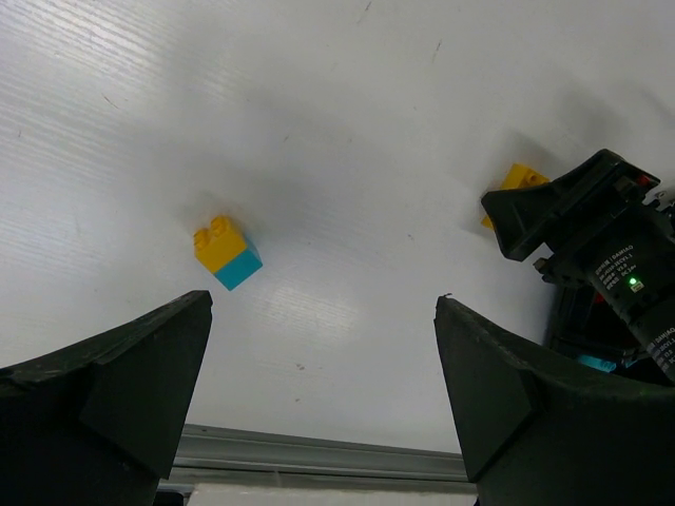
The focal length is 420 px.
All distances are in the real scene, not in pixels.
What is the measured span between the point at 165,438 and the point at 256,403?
0.299 meters

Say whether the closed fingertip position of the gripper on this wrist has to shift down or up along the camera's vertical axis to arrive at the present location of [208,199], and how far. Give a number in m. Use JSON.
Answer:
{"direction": "up", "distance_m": 0.059}

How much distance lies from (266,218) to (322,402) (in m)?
0.208

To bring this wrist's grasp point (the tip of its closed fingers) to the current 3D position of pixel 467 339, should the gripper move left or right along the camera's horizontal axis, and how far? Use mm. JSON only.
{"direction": "right", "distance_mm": 41}

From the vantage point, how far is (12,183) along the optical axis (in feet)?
0.854

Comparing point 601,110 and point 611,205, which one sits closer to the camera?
point 611,205

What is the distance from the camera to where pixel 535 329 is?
487 mm

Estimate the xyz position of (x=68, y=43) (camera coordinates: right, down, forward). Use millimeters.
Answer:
(-159, -126, 242)

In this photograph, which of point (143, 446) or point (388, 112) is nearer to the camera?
point (143, 446)

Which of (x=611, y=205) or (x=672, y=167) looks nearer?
(x=611, y=205)

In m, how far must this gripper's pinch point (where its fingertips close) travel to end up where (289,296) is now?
0.214

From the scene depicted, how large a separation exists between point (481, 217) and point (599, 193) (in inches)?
4.79

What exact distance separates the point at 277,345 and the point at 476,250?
0.212 meters

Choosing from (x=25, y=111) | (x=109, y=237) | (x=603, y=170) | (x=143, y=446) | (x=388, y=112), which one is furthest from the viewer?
(x=388, y=112)

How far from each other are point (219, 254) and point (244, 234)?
0.037 metres

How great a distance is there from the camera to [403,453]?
50.3 cm

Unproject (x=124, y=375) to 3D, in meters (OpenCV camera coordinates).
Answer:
(-0.047, 0.026, 0.091)

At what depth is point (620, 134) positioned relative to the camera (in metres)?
0.410

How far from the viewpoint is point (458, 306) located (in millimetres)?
128

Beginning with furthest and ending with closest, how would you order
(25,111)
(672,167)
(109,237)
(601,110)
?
1. (672,167)
2. (601,110)
3. (109,237)
4. (25,111)

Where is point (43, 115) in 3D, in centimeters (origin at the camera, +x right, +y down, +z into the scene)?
(-18.0, -8.7, 25.1)

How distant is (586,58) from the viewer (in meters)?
0.362

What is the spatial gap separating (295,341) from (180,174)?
178 millimetres

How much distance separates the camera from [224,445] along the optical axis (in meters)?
0.408

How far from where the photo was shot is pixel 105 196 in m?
0.281

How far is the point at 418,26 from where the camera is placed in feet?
0.996

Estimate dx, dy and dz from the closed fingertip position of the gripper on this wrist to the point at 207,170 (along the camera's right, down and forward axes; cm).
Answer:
(-8.7, -7.9, 14.6)
